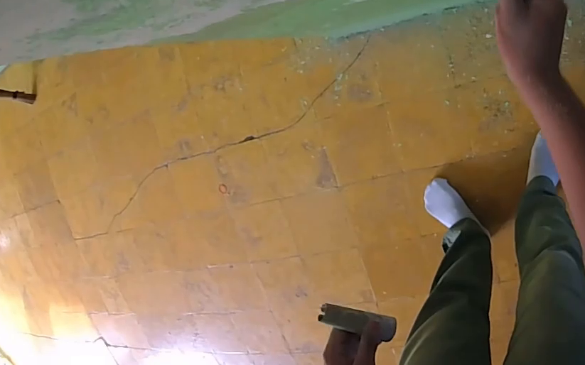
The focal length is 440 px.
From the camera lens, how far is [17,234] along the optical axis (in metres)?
2.159

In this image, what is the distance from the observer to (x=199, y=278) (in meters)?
1.622

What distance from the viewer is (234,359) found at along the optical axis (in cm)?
172.6

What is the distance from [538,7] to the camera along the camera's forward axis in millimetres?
320

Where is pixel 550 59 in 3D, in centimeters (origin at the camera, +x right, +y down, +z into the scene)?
(23.0, -11.4, 33.5)

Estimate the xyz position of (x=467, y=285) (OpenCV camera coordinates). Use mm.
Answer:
(382, 236, 902)

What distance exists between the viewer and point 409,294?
1315 millimetres

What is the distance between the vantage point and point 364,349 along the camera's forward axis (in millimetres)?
475

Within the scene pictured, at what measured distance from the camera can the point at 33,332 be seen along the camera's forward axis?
8.017 ft

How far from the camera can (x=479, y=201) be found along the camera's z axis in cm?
110.8

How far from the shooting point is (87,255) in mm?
1885
